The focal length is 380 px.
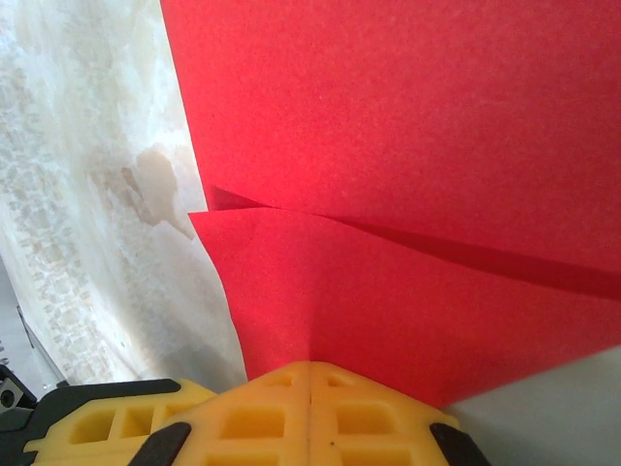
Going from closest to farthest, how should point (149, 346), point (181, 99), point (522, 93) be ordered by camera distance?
point (522, 93) → point (181, 99) → point (149, 346)

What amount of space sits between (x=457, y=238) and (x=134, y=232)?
4.96 inches

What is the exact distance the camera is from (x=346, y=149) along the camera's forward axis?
0.064m

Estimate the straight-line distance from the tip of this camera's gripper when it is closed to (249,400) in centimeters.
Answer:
2.5

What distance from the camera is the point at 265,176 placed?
8.0cm

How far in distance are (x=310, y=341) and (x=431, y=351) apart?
0.030m

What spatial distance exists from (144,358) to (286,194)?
15.2 cm

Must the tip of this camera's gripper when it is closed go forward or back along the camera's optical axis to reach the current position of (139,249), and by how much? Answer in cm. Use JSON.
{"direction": "forward", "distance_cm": 5.3}

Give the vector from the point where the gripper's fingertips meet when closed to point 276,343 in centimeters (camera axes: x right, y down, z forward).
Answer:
(-0.9, -0.9, 0.3)

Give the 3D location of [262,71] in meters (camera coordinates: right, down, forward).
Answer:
(-0.009, -0.031, 0.071)

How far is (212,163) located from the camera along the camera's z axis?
9.2cm

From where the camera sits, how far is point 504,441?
62mm

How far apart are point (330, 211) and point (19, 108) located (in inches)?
8.64

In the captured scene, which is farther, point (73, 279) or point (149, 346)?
point (73, 279)

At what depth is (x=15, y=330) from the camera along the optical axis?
1.877 ft

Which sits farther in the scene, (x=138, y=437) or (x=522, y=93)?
(x=138, y=437)

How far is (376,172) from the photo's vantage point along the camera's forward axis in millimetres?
62

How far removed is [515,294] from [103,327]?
0.774 feet

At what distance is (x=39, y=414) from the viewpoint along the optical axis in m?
0.107

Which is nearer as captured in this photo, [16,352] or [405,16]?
[405,16]

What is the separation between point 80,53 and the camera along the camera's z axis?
130 millimetres

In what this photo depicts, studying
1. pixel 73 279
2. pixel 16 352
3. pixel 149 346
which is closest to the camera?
pixel 149 346

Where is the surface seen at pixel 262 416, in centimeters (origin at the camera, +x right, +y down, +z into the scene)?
(-0.9, 3.4, 7.1)

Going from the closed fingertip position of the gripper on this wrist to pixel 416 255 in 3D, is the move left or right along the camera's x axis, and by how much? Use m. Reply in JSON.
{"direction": "right", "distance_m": 0.017}

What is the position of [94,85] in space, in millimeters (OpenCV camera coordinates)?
(-74, -52, 130)

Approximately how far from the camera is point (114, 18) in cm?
10.6

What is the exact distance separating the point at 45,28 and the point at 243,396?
0.158 meters
